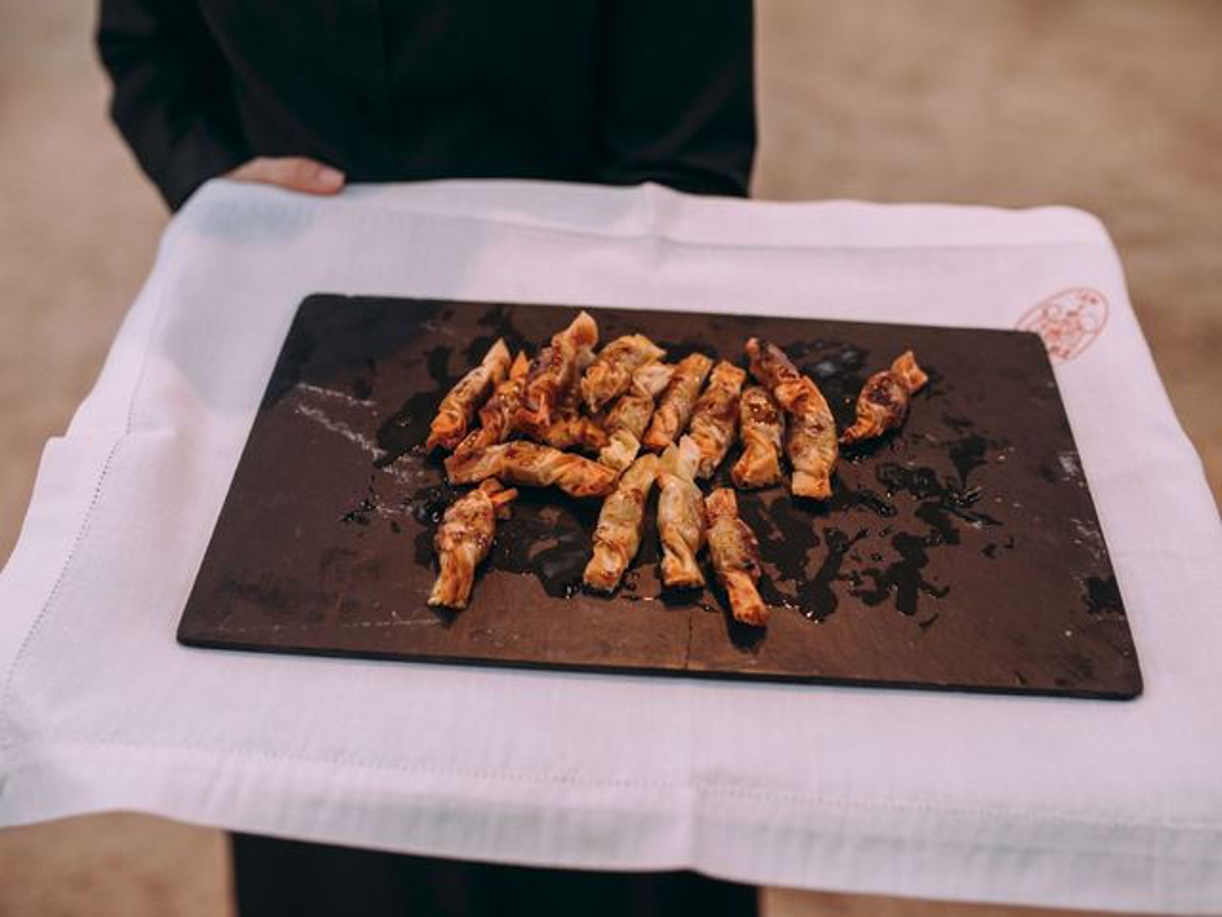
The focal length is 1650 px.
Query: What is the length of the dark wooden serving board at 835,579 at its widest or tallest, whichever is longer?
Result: 38.1 cm
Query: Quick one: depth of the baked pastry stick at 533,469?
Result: 73.2 cm
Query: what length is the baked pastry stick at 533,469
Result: 7.7 cm
